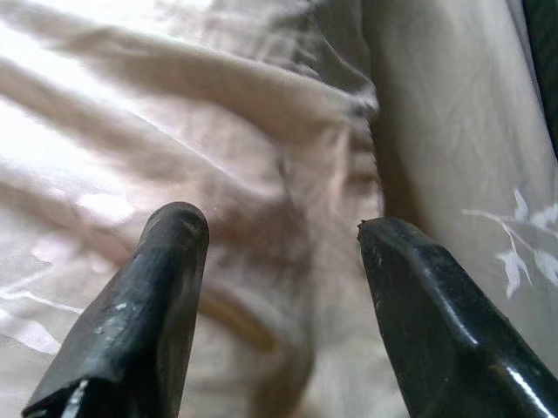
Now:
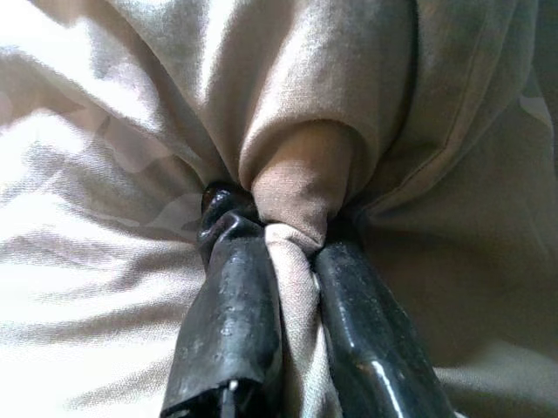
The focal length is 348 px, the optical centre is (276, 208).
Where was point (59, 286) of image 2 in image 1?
out of view
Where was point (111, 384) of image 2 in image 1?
out of view
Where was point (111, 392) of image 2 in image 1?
out of view
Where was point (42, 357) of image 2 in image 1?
out of view
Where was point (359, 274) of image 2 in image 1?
on the gripper
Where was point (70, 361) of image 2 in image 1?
out of view
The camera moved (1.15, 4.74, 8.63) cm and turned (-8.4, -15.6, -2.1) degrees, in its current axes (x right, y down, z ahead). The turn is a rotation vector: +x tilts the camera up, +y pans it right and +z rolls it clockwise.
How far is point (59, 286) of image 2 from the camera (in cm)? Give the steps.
In image 1: out of view, so can't triangulate
Estimated depth ≈ 9.8 cm
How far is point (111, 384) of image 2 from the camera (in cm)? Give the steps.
In image 1: out of view, so can't triangulate
Estimated depth ≈ 8.5 cm
